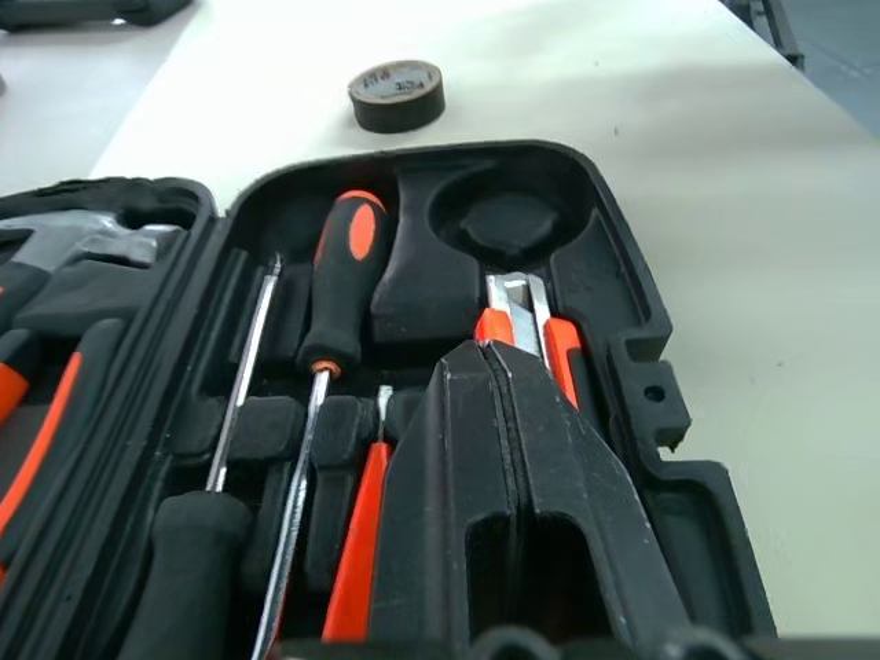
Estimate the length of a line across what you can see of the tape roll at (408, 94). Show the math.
True span ≈ 5.1 cm
Opposite edges: (352, 106), (444, 87)
Apparent span = √((444 − 352)² + (106 − 87)²) = 94 px
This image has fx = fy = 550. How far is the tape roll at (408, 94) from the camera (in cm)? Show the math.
Distance = focal length × true span / apparent span = 550 × 5.1 / 94 = 29.8 cm
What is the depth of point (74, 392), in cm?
15.4
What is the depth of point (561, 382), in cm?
14.1
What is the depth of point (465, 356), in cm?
8.2
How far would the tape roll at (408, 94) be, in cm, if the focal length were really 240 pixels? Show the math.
Distance = focal length × true span / apparent span = 240 × 5.1 / 94 = 13.0 cm
